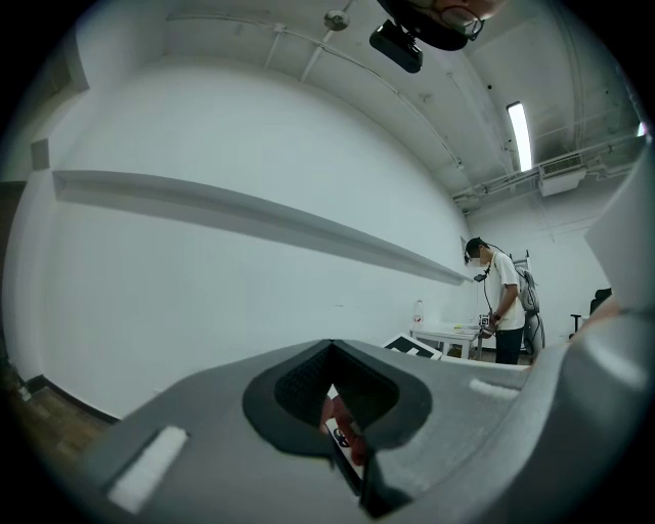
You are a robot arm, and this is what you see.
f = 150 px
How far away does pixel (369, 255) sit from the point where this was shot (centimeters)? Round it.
I'd say 117 cm.
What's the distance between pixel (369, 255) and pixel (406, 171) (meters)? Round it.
About 1.22 m, straight-line.
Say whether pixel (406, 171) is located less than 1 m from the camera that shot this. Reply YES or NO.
NO
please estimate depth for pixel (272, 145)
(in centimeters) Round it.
The camera is 77 cm from pixel (272, 145).
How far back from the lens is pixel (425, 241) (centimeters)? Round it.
Estimated at 144 cm.
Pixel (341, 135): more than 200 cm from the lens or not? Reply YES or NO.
NO
